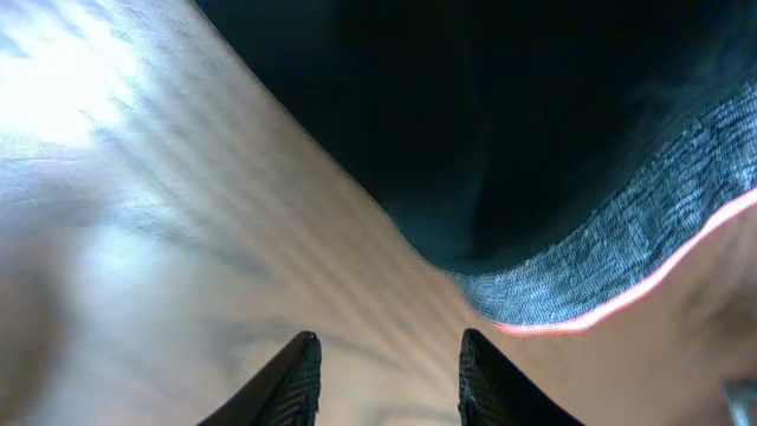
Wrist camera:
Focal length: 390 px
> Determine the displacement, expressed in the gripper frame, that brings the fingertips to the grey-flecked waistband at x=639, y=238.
Right by 3.2 in; up by 0.5 in; forward by 1.3 in.
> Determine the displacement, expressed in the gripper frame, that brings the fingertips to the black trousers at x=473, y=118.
Right by 1.2 in; up by 1.8 in; forward by 2.2 in.
